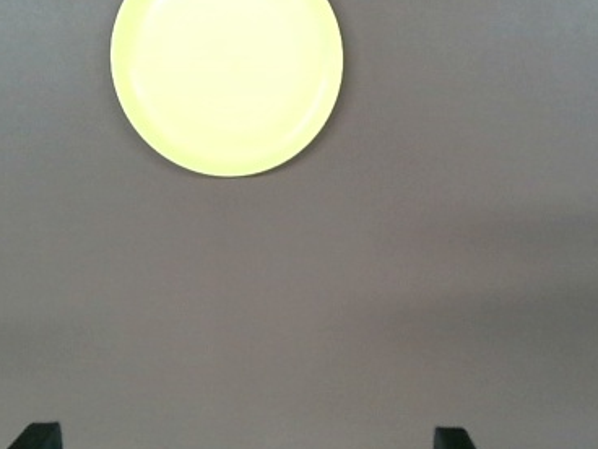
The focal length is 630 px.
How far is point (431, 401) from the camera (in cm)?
57.8
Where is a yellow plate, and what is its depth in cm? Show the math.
Position in the image: (229, 56)
Opposite edges: (109, 57), (343, 57)
Span in pixels = 343 - 109 = 234 px
Real span ≈ 18.8 cm
Distance from the camera = focal length × real span / span in pixels = 630 × 18.8 / 234 = 50.6 cm
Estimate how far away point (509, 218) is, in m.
0.545
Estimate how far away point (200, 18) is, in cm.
50.5
